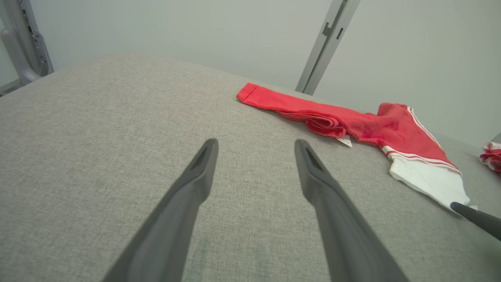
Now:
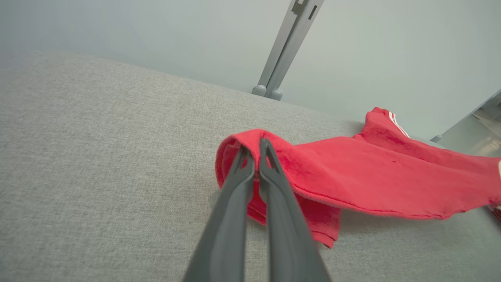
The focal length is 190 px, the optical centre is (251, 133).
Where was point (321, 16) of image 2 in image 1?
[347, 37]
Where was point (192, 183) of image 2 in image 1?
[261, 119]
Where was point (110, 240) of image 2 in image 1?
[223, 131]
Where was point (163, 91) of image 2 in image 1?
[236, 79]
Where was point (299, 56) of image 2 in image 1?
[329, 68]
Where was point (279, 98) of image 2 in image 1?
hidden
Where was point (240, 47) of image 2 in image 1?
[280, 62]
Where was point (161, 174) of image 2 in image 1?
[244, 112]
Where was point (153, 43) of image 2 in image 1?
[216, 60]
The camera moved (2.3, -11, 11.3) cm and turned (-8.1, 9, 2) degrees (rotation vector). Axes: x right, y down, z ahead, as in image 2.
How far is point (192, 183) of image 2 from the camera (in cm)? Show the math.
Same point in image 1: (261, 119)
Lens distortion: small
Corrected for the turn = (261, 119) rotated by (8.1, -9, -2) degrees = (230, 92)
Shift in y = 92 − 183 = -91 px
Pixels from centre = 92 − 133 = -41 px
Depth = (focal length × move down − pixels from centre × move ahead) / shift = (190 × (-11) − (-41) × 11.3) / (-91) = (-2090 − (-463.3)) / (-91) = -1626.7 / (-91) = 17.9 cm
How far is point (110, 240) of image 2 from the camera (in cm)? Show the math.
Same point in image 1: (223, 131)
Lens distortion: too large to triangulate
Depth by eye ≈ 12.6 cm
